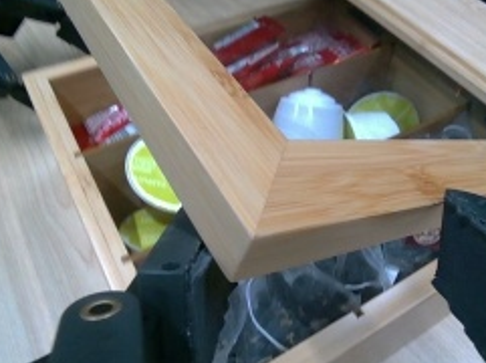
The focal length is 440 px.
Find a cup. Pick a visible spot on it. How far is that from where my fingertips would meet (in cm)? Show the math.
Where the fingertips would meet: pixel (332, 217), depth ~ 11.2 cm
Cup: pixel (309, 113), depth ~ 24.7 cm
Ahead = object depth - fingertip depth = 24.7 - 11.2 = 13.5 cm
Right of the fingertips ~ -0.2 cm
Down from the fingertips ~ -5.0 cm
Total distance = sqrt(ahead**2 + right**2 + down**2) = sqrt(13.5**2 + (-0.2)**2 + (-5.0)**2) = 14.4 cm
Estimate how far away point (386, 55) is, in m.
0.29
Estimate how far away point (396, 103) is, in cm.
28.2
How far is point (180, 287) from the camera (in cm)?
7.0
